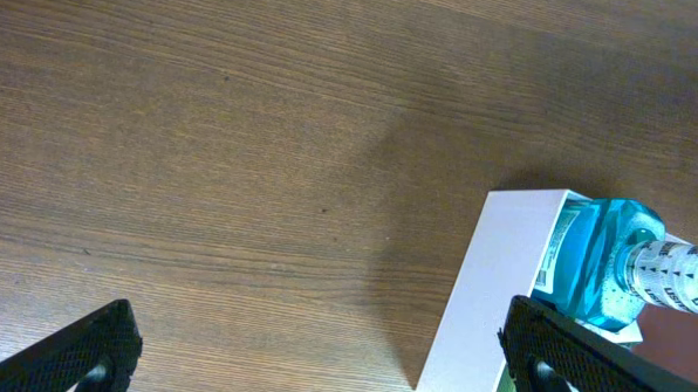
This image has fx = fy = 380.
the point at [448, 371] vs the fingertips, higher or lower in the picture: Lower.
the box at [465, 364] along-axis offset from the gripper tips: 12.5 cm.
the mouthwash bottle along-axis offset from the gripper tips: 9.4 cm.
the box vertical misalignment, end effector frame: Down by 17.5 cm.
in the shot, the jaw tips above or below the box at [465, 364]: Above.
